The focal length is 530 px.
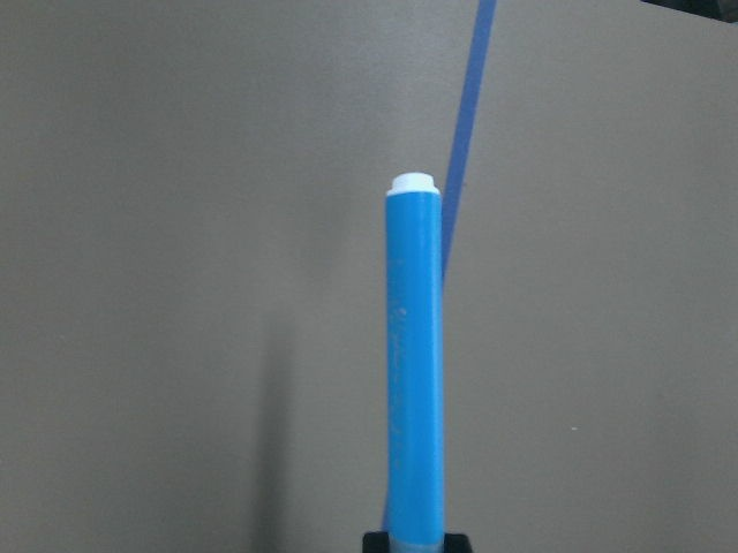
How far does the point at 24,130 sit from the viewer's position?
27.1cm

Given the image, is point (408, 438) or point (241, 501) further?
point (241, 501)

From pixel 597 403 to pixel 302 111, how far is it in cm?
23.9

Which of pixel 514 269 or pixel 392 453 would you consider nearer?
pixel 392 453

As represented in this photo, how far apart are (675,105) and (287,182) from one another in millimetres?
235

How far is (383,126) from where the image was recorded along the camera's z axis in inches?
11.61

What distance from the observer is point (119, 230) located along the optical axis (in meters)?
0.277

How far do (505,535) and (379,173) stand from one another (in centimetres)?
21.9

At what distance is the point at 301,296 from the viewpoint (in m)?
0.290

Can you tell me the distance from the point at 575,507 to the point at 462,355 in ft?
0.375

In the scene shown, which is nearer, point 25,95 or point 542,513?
point 25,95

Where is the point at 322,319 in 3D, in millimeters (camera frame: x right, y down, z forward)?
(-26, 25, 291)

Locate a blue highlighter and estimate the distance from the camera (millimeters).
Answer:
[415,358], 133 millimeters

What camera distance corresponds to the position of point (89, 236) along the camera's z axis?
27.5 cm

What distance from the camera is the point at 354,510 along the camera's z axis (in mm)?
294

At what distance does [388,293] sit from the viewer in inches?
5.46

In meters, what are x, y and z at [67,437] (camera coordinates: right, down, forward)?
(-0.155, 0.084, 0.273)

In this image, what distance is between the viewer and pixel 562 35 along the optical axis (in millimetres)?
308
